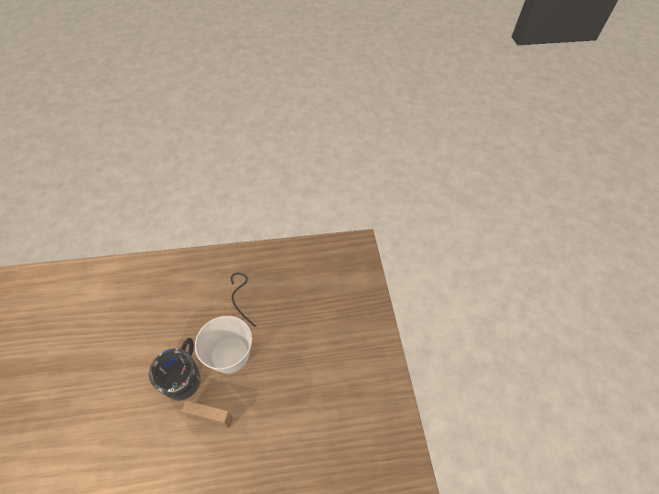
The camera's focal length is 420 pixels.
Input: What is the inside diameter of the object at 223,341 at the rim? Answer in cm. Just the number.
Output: 11
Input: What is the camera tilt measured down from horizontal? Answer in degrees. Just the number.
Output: 55
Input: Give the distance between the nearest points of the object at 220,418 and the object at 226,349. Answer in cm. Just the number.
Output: 7
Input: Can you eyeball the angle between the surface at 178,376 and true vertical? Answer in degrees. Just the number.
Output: 90
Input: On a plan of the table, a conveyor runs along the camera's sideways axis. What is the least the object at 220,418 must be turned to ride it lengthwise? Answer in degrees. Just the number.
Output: 13
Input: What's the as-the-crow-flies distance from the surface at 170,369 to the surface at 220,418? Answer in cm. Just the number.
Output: 17
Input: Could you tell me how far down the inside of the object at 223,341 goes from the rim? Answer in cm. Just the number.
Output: 7
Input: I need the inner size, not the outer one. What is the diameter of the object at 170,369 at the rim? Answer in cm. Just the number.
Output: 8
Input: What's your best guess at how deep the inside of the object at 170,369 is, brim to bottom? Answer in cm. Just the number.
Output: 7
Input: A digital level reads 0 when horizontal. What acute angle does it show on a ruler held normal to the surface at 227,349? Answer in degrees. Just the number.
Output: 90
